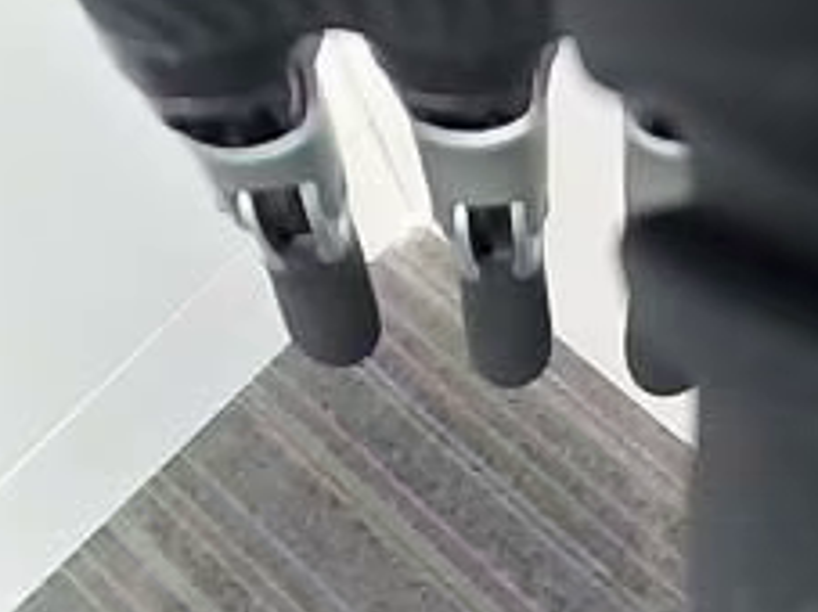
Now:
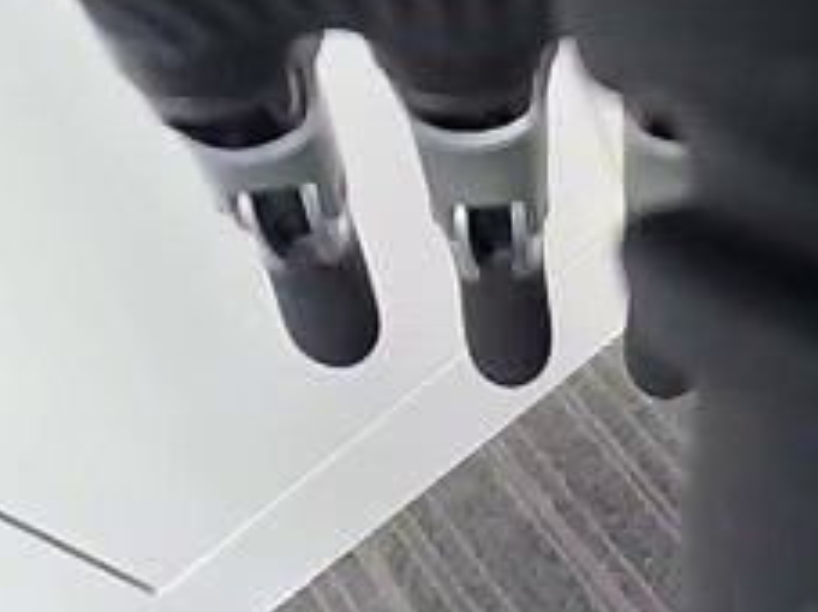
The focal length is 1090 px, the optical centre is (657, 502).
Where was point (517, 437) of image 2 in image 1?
[276, 380]
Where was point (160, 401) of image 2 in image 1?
out of view
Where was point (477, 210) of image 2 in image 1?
on the gripper
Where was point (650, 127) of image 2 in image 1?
on the gripper
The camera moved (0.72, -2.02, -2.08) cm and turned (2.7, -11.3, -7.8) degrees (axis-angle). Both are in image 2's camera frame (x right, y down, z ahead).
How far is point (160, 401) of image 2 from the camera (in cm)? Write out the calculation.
Match in image 1: out of view, so can't triangulate
Depth ≈ 52.7 cm
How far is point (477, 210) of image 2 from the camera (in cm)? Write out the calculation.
Match in image 1: it moves with the camera, so can't triangulate
Depth ≈ 16.8 cm
